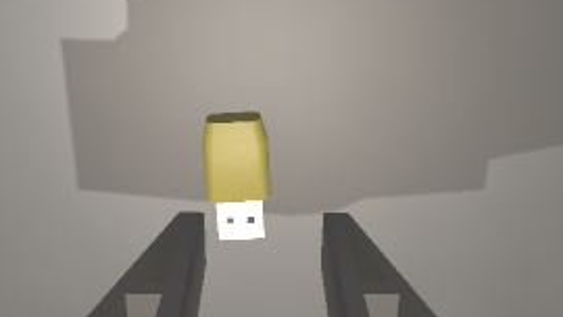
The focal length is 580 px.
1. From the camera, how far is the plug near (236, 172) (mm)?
142 mm
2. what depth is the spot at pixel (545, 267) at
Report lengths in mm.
168 mm
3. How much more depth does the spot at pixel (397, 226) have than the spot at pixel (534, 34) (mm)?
22 mm
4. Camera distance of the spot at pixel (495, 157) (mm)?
152 mm
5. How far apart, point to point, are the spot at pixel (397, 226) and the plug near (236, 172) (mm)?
49 mm
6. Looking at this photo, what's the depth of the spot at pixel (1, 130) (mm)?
145 mm
